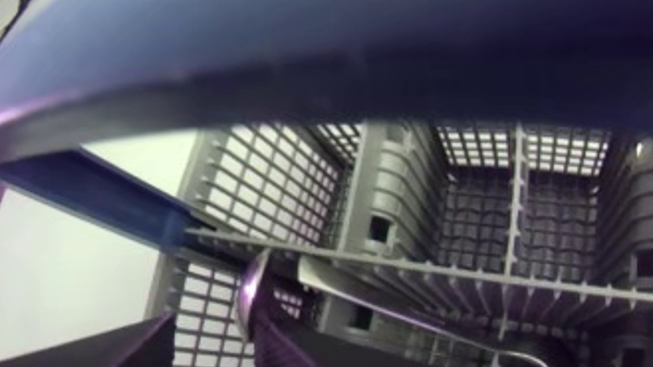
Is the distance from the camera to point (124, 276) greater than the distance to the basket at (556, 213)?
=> Yes
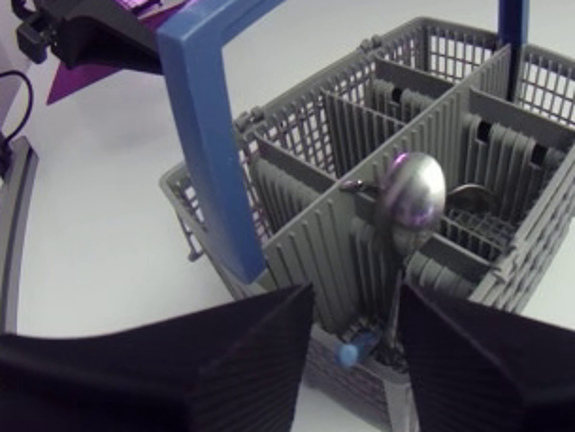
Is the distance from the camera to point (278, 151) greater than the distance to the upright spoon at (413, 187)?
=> Yes
